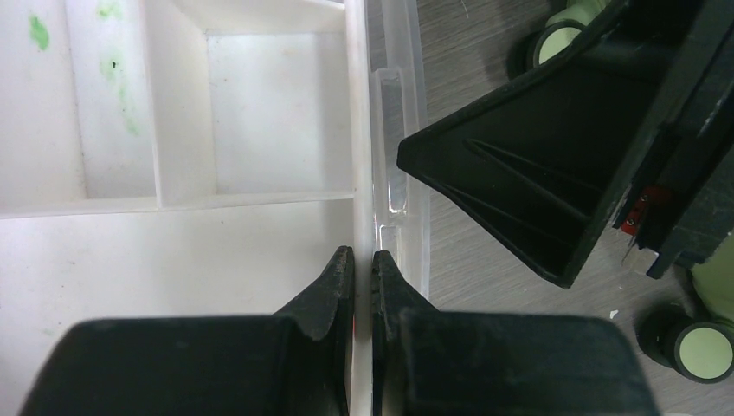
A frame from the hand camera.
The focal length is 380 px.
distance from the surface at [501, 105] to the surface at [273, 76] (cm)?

Roughly 15.1 cm in a straight line.

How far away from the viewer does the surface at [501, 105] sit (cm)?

The surface at [501, 105] sits about 11.6 cm away.

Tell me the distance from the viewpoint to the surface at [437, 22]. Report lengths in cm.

Its depth is about 33.7 cm.

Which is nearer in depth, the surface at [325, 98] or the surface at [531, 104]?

the surface at [531, 104]

